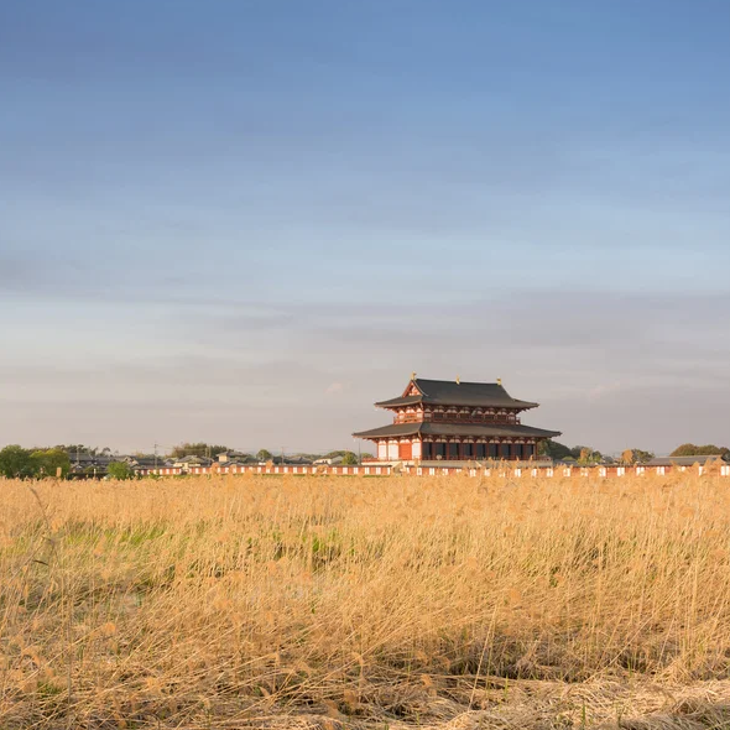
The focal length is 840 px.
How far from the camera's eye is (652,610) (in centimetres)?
698

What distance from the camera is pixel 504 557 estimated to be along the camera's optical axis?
8.03m

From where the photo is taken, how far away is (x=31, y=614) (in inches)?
281

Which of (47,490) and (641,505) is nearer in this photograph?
(641,505)

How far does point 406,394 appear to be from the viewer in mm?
62213

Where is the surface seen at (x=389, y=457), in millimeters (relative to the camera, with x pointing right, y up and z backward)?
(1761, -6737, -61316)

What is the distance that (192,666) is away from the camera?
5267mm

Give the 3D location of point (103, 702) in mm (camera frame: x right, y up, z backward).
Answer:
(-1555, -2005, -5003)

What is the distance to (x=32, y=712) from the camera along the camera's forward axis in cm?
484

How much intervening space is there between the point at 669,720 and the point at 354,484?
36.5ft

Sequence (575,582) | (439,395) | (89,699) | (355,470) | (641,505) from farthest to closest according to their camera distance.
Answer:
1. (439,395)
2. (355,470)
3. (641,505)
4. (575,582)
5. (89,699)

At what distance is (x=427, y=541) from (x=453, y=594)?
2.04 m

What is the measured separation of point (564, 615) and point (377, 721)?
89.1 inches

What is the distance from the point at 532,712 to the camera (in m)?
5.02

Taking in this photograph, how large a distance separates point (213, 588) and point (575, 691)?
2.66 m

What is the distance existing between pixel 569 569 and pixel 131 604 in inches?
164

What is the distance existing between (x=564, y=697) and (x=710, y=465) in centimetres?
747

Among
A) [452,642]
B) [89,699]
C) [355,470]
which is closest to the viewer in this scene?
[89,699]

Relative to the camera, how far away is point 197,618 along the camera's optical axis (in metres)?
6.00

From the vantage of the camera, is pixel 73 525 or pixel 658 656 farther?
pixel 73 525

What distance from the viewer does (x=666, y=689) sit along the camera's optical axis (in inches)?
209

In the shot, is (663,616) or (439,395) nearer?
(663,616)

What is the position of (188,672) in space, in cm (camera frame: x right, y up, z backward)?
(-111, -194, -532)
